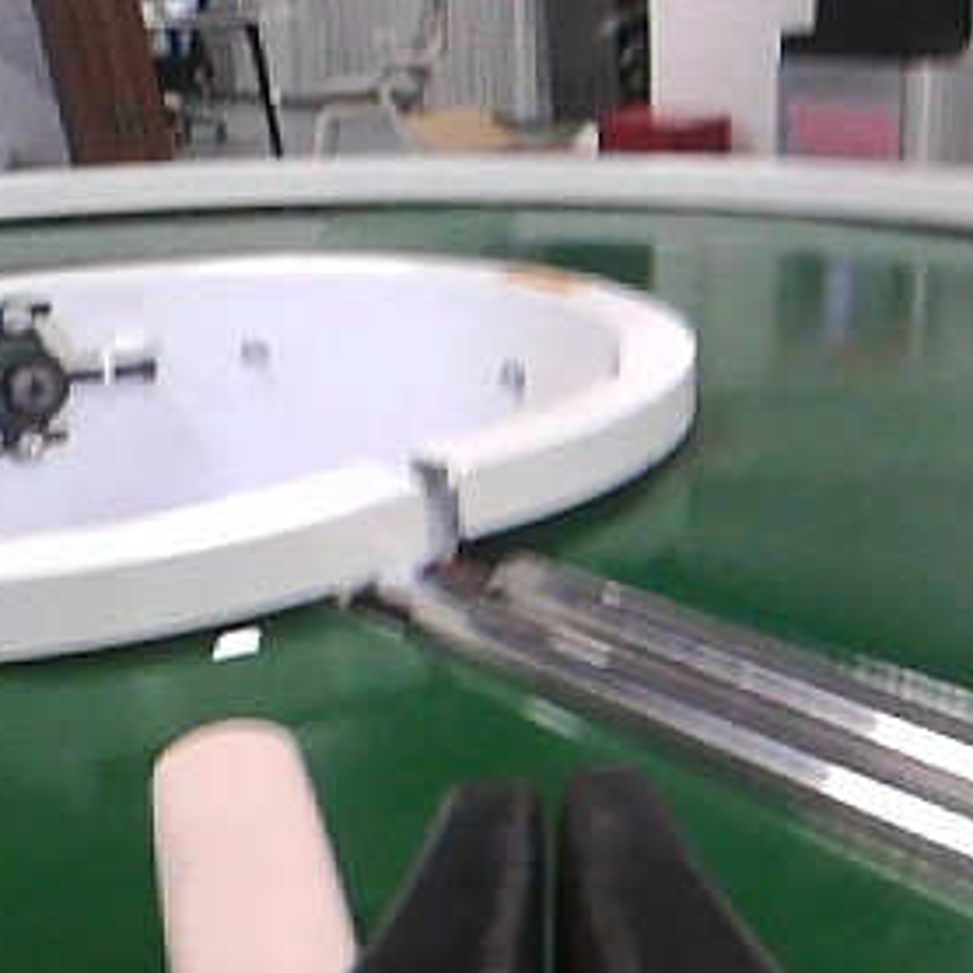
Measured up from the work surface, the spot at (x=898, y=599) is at 0.0 cm.
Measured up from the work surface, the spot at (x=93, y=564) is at 3.6 cm.
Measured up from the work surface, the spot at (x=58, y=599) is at 2.6 cm.
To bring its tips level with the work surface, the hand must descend 19.0 cm.
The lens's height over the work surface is 25.5 cm.
